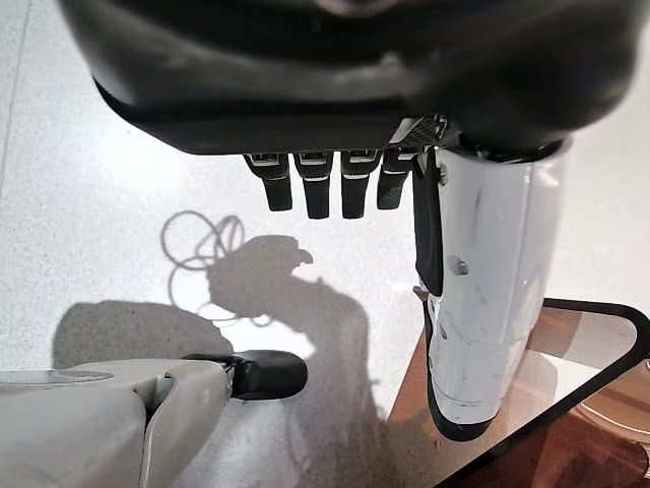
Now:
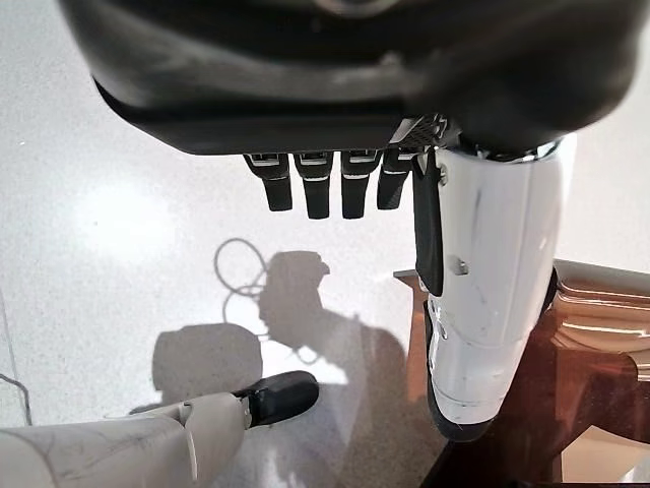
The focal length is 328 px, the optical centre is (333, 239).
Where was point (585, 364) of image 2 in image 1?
[575, 440]
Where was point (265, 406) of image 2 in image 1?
[249, 379]
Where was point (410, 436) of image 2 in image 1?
[382, 459]
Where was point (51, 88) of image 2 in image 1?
out of view
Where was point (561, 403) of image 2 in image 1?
[540, 472]
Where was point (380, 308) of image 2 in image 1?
[390, 317]
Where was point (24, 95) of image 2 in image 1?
out of view
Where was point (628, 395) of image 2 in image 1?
out of view
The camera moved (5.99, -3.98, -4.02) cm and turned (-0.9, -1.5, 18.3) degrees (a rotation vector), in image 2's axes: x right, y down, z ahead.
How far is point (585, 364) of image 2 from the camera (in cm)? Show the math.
Same point in image 1: (575, 440)
Lens distortion: small
Without the rotation = (575, 440) rotated by (0.9, 1.5, -18.3) degrees = (638, 349)
Shift in x = 638 - 585 = 53 px
Pixels from centre = 638 - 333 = 305 px
Depth = (focal length × move right - pixels from centre × move ahead) / shift = (328 × 5.99 - 305 × (-4.02)) / 53 = (1964.72 - (-1226.1)) / 53 = 3190.82 / 53 = 60.2 cm
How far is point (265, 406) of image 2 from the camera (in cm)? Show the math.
Same point in image 1: (249, 379)
Lens distortion: small
Without the rotation = (249, 379) rotated by (0.9, 1.5, -18.3) degrees = (305, 390)
Shift in x = 305 - 265 = 40 px
Pixels from centre = 305 - 333 = -28 px
Depth = (focal length × move right - pixels from centre × move ahead) / shift = (328 × 5.99 - (-28) × (-4.02)) / 40 = (1964.72 - 112.56) / 40 = 1852.16 / 40 = 46.3 cm
